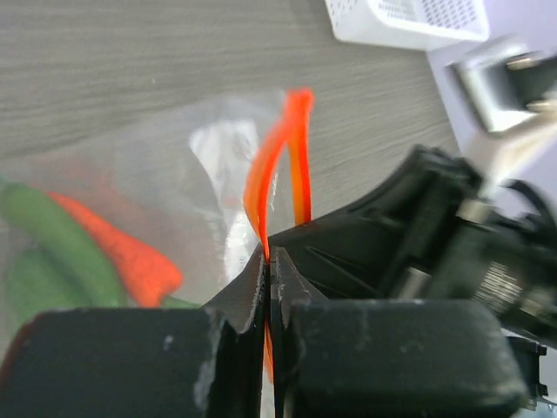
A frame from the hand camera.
[request] depth from camera for point column 26, row 266
[reply] About 288 millimetres.
[request] What distance is point column 150, row 295 from the camera at?
[reply] About 332 millimetres.
[request] Does point column 129, row 121 lie beyond 170 millimetres of the camera? Reply YES or NO.
[reply] YES.
[request] Any idea how far point column 150, row 295 is from point column 452, row 50?
[reply] About 717 millimetres.
[request] Which is closest to the camera between point column 142, row 112 and point column 452, row 50?
[reply] Point column 142, row 112.
[request] What's the range from the camera to point column 184, row 166?
[reply] About 375 millimetres.
